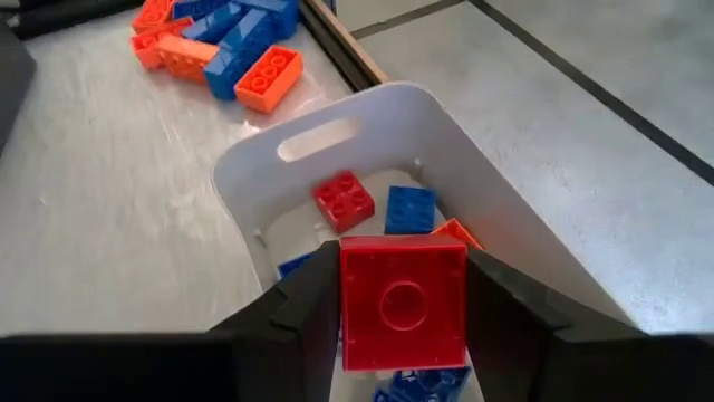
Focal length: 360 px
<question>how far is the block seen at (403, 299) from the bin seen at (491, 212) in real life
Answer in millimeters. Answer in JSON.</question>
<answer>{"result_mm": 131}</answer>
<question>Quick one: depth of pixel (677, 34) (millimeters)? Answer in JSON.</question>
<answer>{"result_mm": 1598}</answer>
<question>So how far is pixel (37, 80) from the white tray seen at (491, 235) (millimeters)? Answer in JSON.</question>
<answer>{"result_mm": 464}</answer>
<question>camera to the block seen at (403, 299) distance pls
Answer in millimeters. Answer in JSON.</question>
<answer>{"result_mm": 90}</answer>
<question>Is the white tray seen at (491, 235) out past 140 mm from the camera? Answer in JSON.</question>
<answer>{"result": true}</answer>
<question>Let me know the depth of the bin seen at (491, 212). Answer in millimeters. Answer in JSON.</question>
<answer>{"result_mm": 203}</answer>
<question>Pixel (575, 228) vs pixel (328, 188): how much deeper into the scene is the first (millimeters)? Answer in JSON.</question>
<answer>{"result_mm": 886}</answer>
